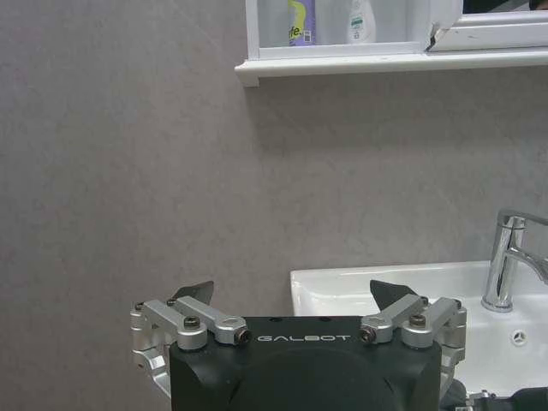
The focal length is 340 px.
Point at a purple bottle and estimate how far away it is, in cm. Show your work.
Position in the image: (305, 27)
Opposite edges: (289, 23), (315, 23)
Size in the image = 315 - 289 = 26 px
Real size ≈ 4.2 cm
Depth = focal length · real size / size in the image = 340 · 4.2 / 26 = 54.9 cm
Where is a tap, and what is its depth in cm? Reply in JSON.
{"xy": [509, 252], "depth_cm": 59.9}
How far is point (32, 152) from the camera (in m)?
0.650
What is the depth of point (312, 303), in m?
0.648
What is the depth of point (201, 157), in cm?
65.5
